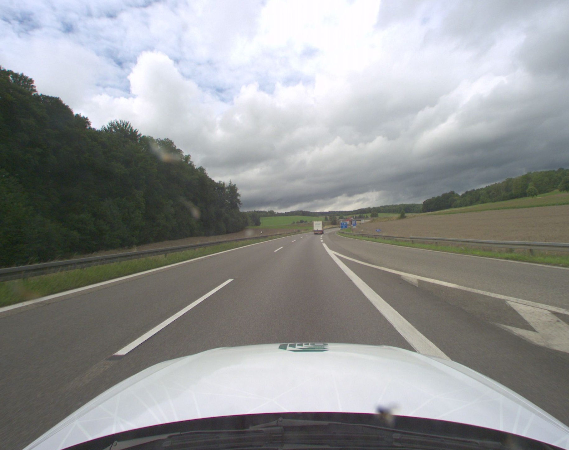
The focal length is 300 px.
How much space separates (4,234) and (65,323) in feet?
176

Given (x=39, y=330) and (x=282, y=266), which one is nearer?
(x=39, y=330)

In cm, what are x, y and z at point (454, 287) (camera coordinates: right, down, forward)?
(424, 154, 726)

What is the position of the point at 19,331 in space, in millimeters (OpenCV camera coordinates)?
(-4115, 1637, 4925)

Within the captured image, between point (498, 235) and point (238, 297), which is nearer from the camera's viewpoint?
point (238, 297)

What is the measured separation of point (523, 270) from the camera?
963 centimetres

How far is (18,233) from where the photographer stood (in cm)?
4498

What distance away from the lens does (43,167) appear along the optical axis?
186 ft

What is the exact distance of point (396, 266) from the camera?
1192 centimetres

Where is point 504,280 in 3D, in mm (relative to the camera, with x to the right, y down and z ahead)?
(6131, 1515, 8078)

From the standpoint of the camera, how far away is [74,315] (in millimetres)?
5739

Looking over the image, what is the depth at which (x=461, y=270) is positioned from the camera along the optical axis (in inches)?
395

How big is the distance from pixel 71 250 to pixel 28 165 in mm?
17480

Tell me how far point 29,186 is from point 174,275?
58085 millimetres

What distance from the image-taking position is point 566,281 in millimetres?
7494

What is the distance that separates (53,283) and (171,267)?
5.21 meters

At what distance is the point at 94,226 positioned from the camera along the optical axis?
62.0m

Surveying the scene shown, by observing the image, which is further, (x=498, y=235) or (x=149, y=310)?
(x=498, y=235)

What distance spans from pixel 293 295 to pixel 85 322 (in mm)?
3994

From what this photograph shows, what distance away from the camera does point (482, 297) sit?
6.18 metres

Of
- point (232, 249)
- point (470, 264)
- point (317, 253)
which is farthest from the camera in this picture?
point (232, 249)

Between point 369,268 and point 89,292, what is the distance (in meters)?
8.96

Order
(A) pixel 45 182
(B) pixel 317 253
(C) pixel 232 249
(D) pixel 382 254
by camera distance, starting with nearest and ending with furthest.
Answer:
(D) pixel 382 254 < (B) pixel 317 253 < (C) pixel 232 249 < (A) pixel 45 182
